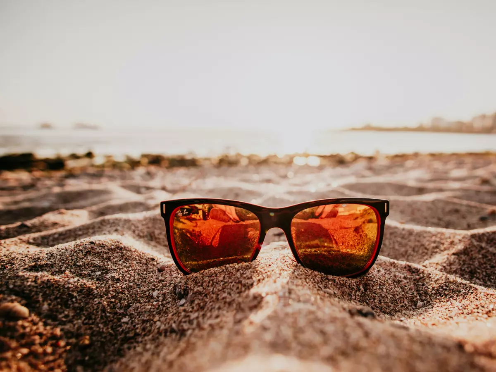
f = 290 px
**Question:** What size is the black sunglasses frame at (277, 221) along its longest edge?
**Answer:** I'd put the black sunglasses frame at (277, 221) at 14.1 centimetres.

**Question:** Tell me which is bigger: the sunglasses at (301, 225) or the red mirrored lens at (213, 235).
**Answer:** Looks like the sunglasses.

**Question:** Give me the range from the camera to the red mirrored lens at (213, 235).
**Answer:** Its depth is about 18.6 centimetres.

